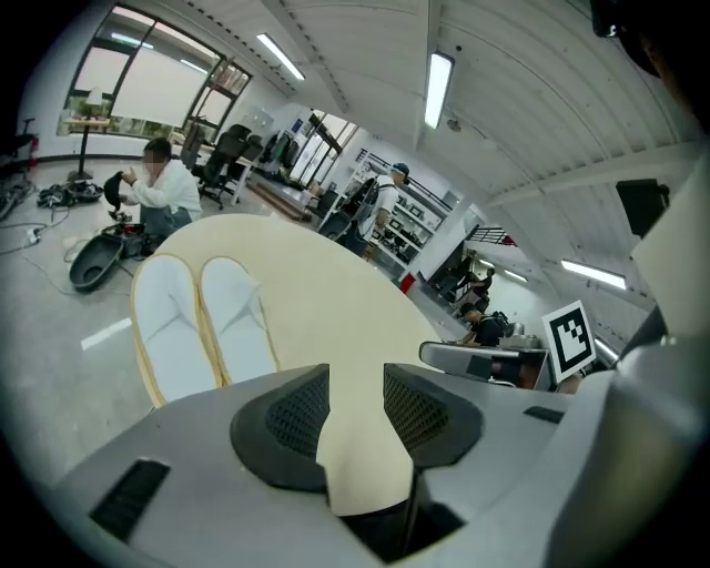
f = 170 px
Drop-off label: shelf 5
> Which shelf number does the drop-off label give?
Shelf 5
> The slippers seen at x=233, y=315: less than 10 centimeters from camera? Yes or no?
No
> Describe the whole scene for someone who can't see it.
A gripper with dark textured fingers points toward a pale rounded table with a pair of white slippers on it. Around it is a bright workshop or office with large windows, ceiling lights, shelves and office chairs. Several people are busy in the background, including one in a white top near some equipment on the floor.
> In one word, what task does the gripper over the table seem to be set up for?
Grasping
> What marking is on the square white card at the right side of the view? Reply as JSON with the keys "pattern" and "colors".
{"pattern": "blocky square marker code", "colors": ["black", "white"]}
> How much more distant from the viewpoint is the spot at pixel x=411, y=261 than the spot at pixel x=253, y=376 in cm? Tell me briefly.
Around 313.0 centimeters deeper.
